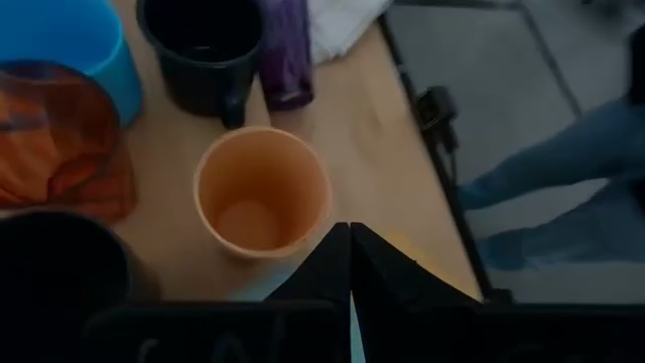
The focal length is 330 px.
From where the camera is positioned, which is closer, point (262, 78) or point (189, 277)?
point (189, 277)

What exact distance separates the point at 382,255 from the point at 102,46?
322 mm

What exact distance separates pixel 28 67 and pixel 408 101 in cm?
41.5

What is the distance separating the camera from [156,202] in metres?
0.298

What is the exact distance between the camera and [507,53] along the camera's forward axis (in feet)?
6.438

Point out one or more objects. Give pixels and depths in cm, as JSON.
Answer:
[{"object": "peach cup", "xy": [263, 192], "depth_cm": 29.6}]

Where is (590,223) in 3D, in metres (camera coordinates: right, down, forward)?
(0.783, 0.115, 0.952)

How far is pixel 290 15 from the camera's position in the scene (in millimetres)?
387

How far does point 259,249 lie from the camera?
1.001 feet

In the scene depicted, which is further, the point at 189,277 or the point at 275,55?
the point at 275,55

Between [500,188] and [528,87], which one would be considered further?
[528,87]

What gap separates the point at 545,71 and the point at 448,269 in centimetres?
218.0

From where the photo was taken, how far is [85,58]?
11.42 inches

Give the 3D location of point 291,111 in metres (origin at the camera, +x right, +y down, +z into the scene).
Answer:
(-0.042, -0.092, 0.414)

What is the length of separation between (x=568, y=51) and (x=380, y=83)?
2.403 metres

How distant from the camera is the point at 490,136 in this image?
1697 mm

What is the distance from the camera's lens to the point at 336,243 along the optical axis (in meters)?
0.086

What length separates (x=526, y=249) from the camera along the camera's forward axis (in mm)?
1108
